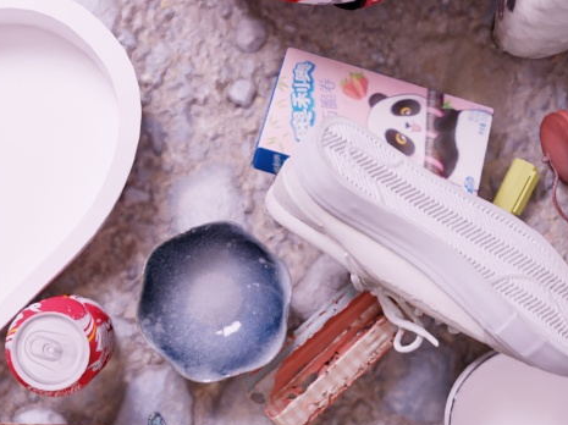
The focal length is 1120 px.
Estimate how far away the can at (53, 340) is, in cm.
76.6
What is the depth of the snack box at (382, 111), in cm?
77.6
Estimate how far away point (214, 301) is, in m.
0.761
